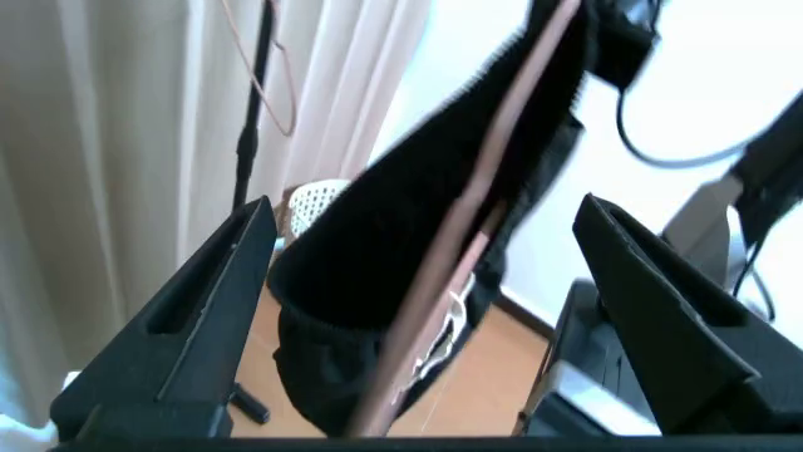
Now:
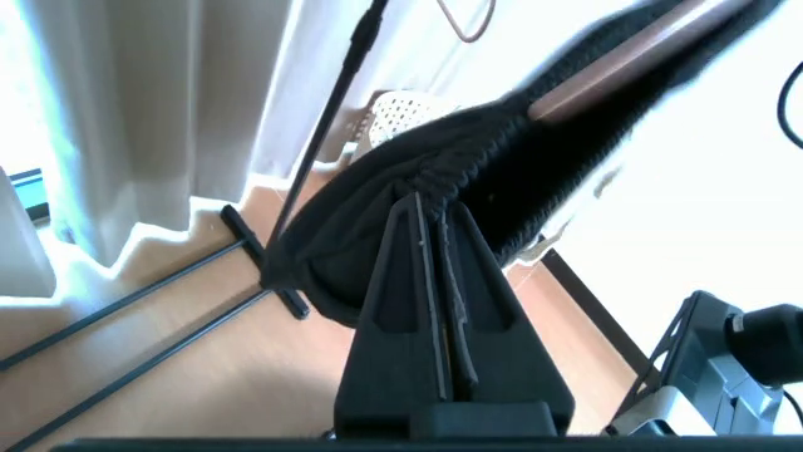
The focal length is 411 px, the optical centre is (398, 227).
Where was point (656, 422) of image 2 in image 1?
[552, 395]
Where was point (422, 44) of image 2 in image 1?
[318, 139]
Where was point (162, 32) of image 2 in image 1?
[68, 184]
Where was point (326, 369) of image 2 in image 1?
out of view
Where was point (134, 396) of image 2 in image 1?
out of view
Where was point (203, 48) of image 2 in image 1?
[112, 189]
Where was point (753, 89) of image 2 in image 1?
[593, 113]
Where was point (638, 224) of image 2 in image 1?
[553, 243]
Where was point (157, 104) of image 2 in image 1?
[74, 248]
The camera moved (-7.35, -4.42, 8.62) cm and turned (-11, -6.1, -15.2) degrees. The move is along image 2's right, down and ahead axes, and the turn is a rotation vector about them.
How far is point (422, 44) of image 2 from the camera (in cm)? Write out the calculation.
Match in image 1: (318, 139)
Lens distortion: small
Corrected for the turn = (318, 139) rotated by (11, 6.1, 15.2) degrees = (396, 41)
Shift in x = 396 - 422 = -26 px
Pixels from centre = 396 - 398 = -2 px
Depth = (focal length × move right - pixels from centre × move ahead) / shift = (411 × (-7.35) - (-2) × 8.62) / (-26) = (-3020.85 - (-17.24)) / (-26) = -3003.61 / (-26) = 115.5 cm
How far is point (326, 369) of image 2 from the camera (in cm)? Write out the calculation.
Match in image 1: out of view, so can't triangulate
Estimated depth ≈ 113.0 cm
